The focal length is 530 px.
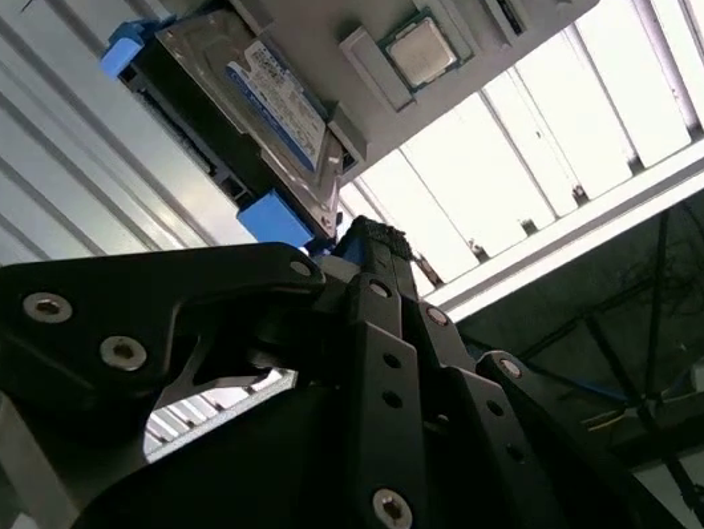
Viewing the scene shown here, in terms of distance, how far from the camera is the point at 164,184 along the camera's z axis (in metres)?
0.38

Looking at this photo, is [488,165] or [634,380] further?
[634,380]

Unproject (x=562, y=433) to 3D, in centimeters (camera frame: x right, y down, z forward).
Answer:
(4.0, 3.3, 10.1)

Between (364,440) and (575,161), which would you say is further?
(575,161)

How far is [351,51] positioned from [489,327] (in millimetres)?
1217

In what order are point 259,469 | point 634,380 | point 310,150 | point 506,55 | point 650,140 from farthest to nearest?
1. point 634,380
2. point 650,140
3. point 506,55
4. point 310,150
5. point 259,469

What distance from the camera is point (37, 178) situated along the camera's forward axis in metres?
0.38

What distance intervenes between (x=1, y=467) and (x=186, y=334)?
0.03 metres

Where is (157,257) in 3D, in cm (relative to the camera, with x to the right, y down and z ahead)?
(-3.4, -0.1, 9.3)

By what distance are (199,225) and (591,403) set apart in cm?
144.9

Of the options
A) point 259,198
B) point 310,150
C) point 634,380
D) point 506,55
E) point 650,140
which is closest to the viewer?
point 259,198

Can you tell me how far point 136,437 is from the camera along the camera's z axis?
0.239ft

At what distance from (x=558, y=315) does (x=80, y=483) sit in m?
1.47

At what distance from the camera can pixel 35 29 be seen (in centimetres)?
32.9

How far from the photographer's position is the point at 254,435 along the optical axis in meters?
0.07

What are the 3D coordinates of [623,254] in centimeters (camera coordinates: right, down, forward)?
(67.2, -2.4, 131.4)

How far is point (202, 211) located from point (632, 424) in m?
1.59

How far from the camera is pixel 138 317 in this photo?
0.257 ft

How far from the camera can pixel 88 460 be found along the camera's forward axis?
67mm

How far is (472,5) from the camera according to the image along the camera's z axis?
0.31 m

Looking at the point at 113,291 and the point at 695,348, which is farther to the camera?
the point at 695,348

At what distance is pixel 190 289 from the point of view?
0.09 meters

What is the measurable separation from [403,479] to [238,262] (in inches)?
2.10
